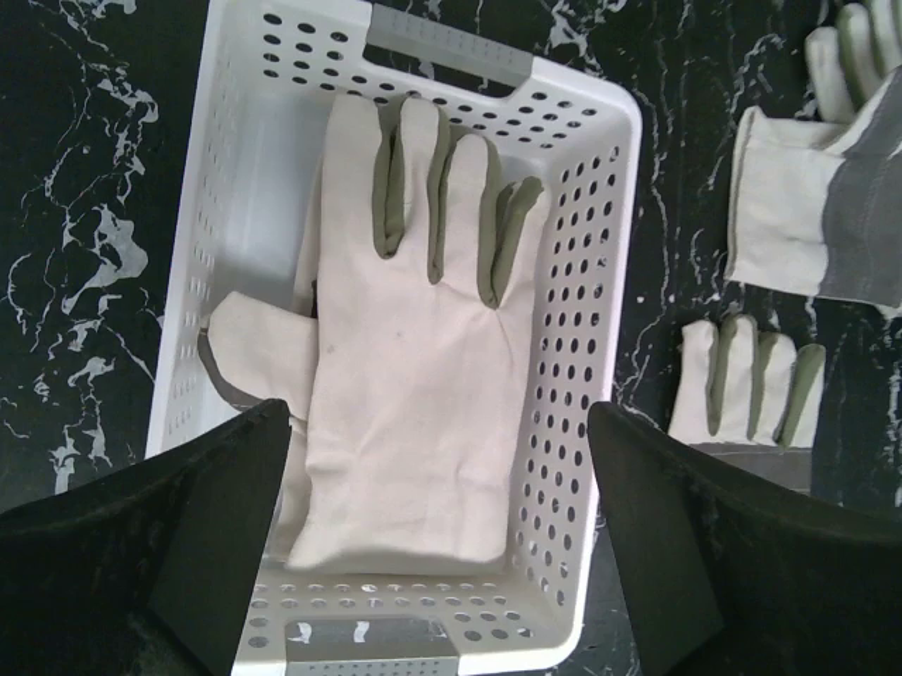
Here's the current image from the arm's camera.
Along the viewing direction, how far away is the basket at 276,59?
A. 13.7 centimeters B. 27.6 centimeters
B
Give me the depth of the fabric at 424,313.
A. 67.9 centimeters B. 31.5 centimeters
B
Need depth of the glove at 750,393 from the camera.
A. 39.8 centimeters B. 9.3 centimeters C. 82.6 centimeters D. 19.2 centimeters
A
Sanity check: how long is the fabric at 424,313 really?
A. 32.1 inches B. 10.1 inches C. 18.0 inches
B
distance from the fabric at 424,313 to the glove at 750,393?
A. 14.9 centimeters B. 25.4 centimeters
B
